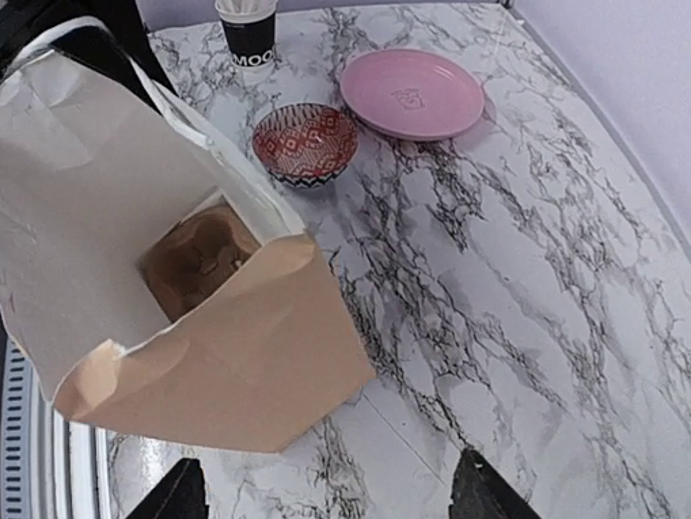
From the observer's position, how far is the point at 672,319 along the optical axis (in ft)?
1.508

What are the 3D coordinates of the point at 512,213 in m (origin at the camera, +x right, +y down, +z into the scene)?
(0.197, -0.053, 0.529)

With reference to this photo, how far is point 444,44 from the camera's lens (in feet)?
2.362

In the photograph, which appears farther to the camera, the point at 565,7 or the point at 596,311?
the point at 565,7

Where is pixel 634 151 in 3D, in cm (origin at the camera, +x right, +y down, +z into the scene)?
(44.2, -16.0, 60.9)

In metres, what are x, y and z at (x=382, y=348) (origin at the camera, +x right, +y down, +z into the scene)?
(0.035, 0.083, 0.435)

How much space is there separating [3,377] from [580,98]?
881mm

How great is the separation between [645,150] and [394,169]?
40.0 cm

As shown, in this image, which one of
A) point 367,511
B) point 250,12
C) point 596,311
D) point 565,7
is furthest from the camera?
point 565,7

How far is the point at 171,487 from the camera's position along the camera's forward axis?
0.077m

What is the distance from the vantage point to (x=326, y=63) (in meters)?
0.673

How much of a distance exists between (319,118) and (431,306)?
0.839 ft

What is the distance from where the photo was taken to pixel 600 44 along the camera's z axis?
2.077 ft

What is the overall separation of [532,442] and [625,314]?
19.0 centimetres

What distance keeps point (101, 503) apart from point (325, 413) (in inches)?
8.75

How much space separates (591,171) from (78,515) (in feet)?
2.352

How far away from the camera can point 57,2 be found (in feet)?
0.475

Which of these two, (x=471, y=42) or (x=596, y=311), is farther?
(x=471, y=42)

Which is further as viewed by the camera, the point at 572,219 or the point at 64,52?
the point at 572,219

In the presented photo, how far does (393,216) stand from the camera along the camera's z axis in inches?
20.42

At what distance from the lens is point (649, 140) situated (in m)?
0.582

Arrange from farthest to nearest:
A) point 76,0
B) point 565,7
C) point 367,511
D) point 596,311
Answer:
point 565,7
point 596,311
point 367,511
point 76,0

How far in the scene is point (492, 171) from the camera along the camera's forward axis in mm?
563
